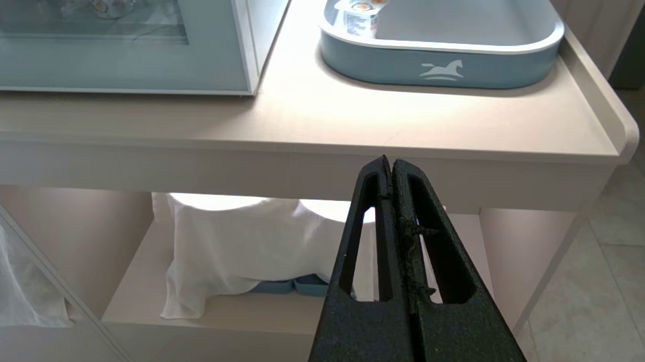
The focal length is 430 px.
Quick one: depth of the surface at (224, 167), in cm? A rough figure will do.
53 centimetres.
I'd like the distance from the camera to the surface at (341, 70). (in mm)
590 millimetres.
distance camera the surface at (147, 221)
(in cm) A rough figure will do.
104 centimetres.
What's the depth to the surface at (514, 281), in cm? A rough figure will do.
75 centimetres.
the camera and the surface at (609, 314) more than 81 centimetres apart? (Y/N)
Y.
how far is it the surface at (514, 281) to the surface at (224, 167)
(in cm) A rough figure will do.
56 centimetres.
